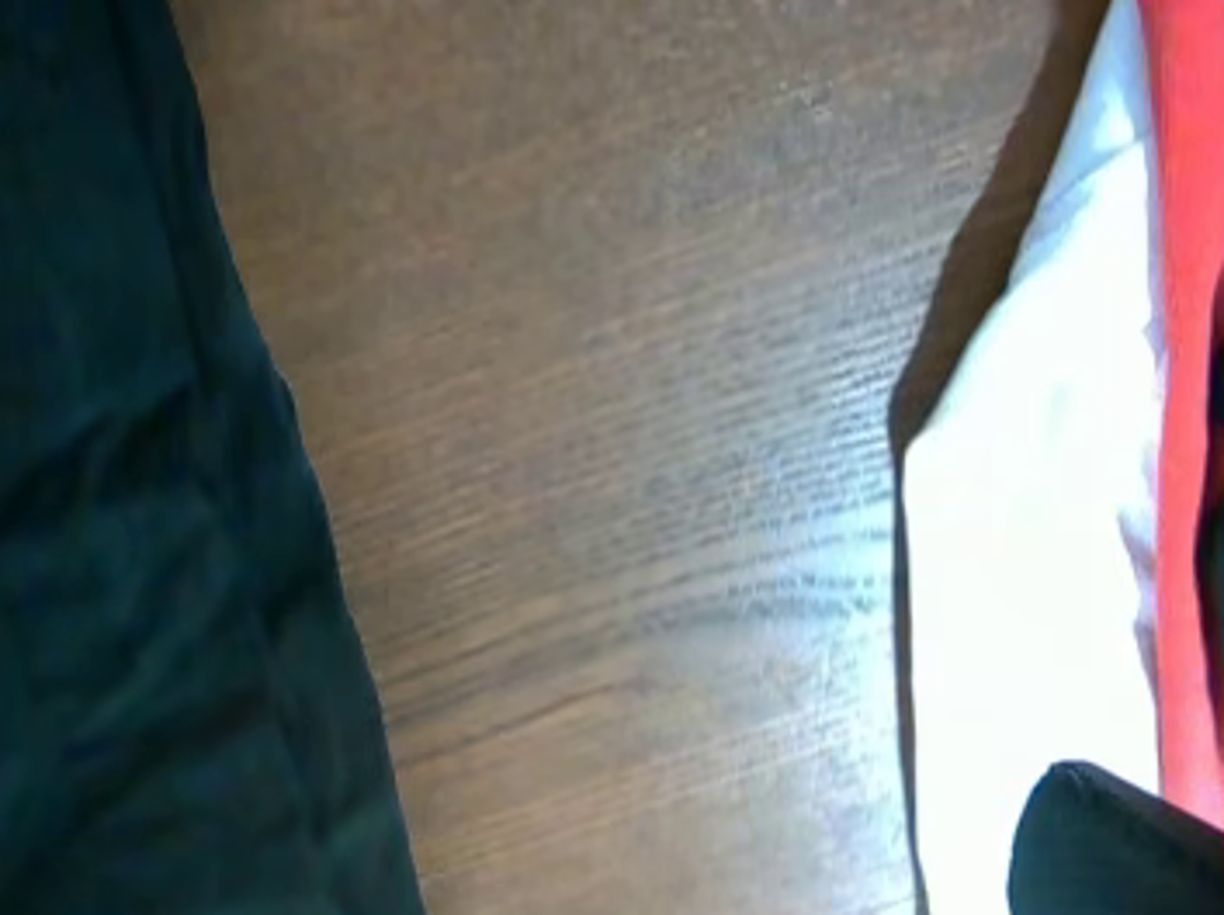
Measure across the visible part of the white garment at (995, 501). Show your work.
True size: about 4.6 cm
Edge pixels: (906, 500), (1156, 504)
Size in pixels = sqrt((1156 - 906)^2 + (504 - 500)^2) = 250 px
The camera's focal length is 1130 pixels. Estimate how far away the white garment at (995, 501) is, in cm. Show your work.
Distance = focal length * true size / size in pixels = 1130 * 4.6 / 250 = 20.8 cm
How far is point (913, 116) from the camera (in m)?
0.196
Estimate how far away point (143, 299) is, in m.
0.200
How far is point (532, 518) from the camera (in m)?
0.217
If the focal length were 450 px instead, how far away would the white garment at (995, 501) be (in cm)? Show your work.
Distance = focal length * true size / size in pixels = 450 * 4.6 / 250 = 8.3 cm
